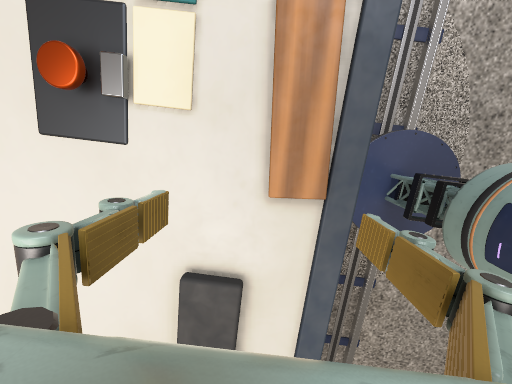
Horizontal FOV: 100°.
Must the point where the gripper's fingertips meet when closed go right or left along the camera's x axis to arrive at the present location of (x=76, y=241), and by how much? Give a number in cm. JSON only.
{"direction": "left", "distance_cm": 10.3}

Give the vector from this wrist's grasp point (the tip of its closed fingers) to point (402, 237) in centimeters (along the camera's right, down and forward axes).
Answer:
(9.2, 0.6, -5.4)

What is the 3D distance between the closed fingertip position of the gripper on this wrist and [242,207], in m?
0.16

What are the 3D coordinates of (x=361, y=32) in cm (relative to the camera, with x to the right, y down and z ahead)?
(14.3, -21.6, 28.9)

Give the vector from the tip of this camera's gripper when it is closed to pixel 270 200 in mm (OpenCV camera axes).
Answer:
(17, -11, 156)

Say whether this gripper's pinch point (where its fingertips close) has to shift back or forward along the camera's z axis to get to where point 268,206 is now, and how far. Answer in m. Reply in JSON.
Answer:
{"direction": "forward", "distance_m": 0.158}

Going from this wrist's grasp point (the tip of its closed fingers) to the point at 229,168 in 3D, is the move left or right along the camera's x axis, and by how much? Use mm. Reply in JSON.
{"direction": "left", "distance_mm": 50}

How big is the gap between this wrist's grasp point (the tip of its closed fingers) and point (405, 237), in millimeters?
109

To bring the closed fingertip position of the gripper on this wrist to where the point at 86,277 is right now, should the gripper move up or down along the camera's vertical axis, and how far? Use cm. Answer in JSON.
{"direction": "down", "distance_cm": 2.0}

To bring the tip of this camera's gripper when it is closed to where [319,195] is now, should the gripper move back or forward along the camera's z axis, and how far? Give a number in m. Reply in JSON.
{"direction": "forward", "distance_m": 0.132}

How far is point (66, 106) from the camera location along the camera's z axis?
1.093 feet

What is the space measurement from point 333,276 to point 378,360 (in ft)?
5.27

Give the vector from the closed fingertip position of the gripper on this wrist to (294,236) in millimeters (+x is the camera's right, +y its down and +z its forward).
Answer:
(59, 52, 168)

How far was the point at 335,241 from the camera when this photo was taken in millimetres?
354

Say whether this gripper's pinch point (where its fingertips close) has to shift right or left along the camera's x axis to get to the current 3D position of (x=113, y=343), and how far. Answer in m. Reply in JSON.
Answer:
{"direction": "left", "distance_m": 0.026}

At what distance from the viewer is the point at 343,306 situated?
4.350ft

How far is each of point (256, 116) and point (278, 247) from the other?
0.722ft

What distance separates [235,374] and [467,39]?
1604 millimetres

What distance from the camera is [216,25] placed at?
0.995ft

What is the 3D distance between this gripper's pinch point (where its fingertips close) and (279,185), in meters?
0.14
